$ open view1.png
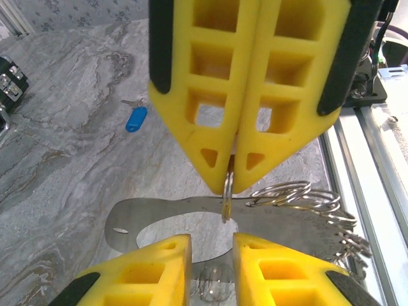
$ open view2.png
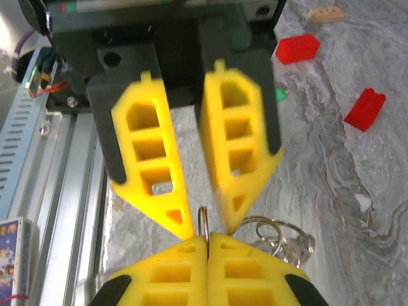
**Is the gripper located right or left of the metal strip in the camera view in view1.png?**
left

